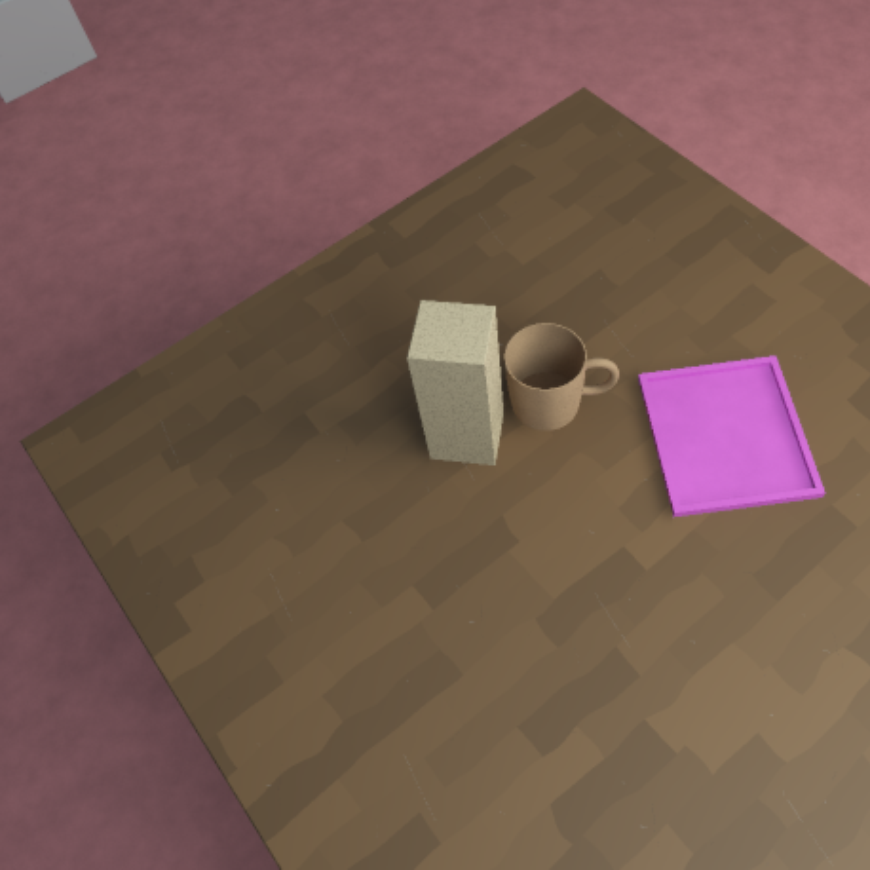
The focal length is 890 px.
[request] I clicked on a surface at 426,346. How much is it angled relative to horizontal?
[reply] 0°
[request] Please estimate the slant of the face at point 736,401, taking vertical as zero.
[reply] 90°
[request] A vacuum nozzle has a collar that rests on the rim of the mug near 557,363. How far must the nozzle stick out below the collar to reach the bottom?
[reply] 8 cm
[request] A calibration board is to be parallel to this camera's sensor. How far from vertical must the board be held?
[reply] 59°
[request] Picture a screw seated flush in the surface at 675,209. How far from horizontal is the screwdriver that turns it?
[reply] 90°
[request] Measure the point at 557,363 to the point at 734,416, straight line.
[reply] 20 cm
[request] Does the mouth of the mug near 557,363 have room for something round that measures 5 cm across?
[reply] yes
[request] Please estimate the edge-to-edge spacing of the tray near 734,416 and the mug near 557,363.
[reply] 4 cm
